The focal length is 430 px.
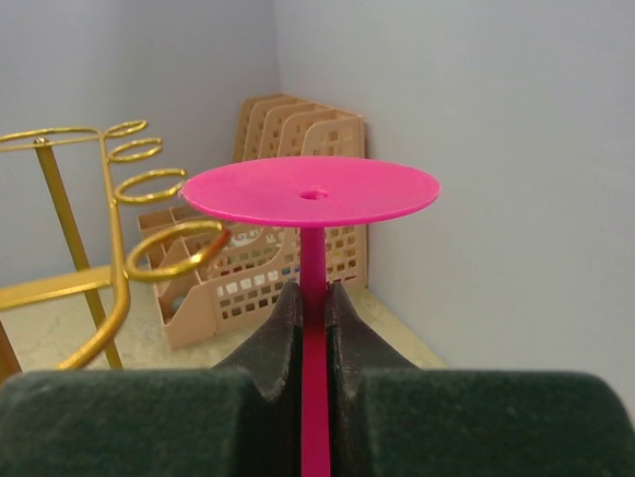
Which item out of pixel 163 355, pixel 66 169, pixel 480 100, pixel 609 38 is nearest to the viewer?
pixel 609 38

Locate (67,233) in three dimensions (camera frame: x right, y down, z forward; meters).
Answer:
(-0.196, -0.004, 0.333)

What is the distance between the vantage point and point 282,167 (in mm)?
151

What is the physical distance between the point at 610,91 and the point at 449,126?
6.69 inches

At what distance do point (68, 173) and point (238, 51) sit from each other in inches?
14.92

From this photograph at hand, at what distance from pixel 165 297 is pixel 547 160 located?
541 mm

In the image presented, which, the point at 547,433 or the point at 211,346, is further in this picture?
the point at 211,346

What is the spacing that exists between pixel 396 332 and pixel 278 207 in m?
0.52

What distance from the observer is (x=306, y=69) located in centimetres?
73.4

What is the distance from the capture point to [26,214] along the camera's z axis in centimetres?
75.6

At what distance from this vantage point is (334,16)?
2.001 ft

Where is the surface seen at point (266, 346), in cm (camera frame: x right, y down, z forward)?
(-1.1, 2.2, 8.9)

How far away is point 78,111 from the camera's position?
73.3 centimetres

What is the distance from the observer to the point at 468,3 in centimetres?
38.8

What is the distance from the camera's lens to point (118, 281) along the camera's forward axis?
12.5 cm

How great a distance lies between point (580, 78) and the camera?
30.8 centimetres

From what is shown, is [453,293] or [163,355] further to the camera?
[163,355]

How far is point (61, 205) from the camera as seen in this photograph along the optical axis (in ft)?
1.07

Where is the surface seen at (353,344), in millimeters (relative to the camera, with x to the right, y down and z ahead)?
(8, 22, 90)

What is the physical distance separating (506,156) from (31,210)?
0.77 metres

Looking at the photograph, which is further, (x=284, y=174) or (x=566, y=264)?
(x=566, y=264)

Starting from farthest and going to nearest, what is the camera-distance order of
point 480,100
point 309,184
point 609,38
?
1. point 480,100
2. point 609,38
3. point 309,184

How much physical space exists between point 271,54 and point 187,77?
16.6 centimetres
